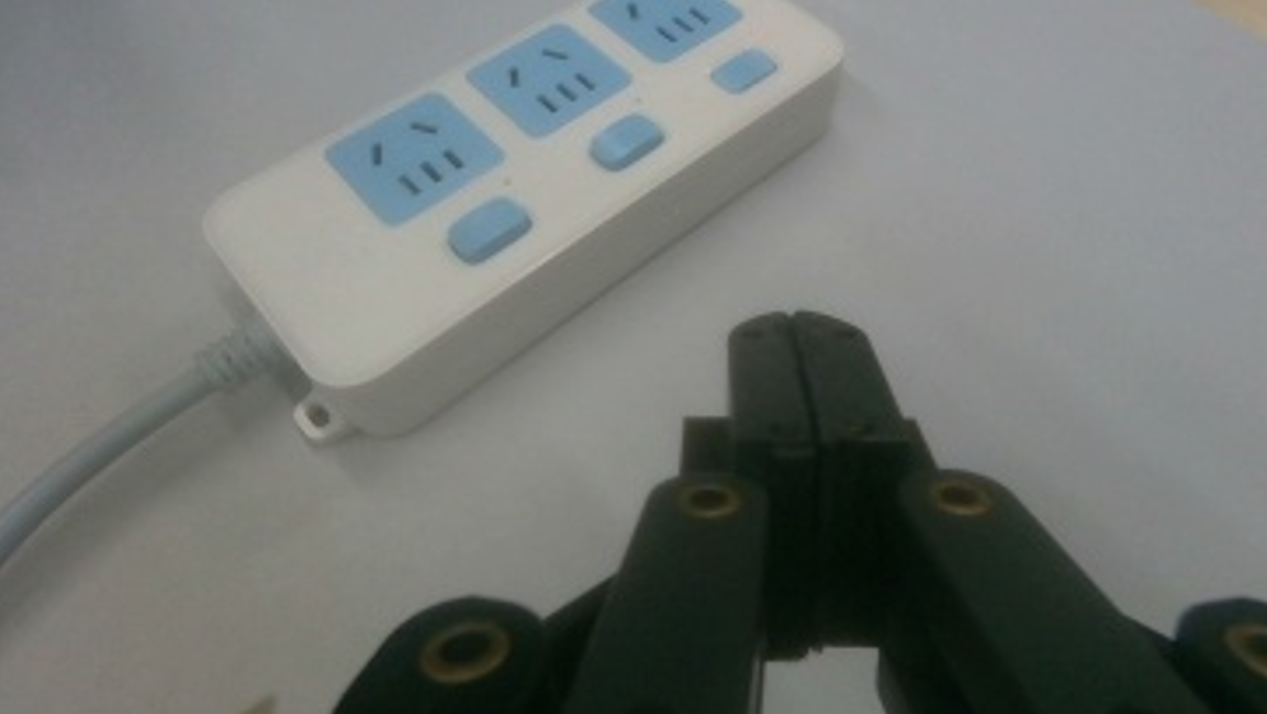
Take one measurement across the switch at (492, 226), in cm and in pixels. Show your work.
Physical size ≈ 1.8 cm
Opposite edges: (456, 250), (520, 208)
Apparent size = √((520 − 456)² + (250 − 208)²) = 77 px
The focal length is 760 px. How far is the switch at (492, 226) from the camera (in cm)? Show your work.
Depth = focal length × physical size / apparent size = 760 × 1.8 / 77 = 17.8 cm
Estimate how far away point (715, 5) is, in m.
0.225
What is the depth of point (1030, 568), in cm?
6.2
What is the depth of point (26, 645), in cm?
15.8
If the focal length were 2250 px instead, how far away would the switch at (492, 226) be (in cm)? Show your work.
Depth = focal length × physical size / apparent size = 2250 × 1.8 / 77 = 52.6 cm
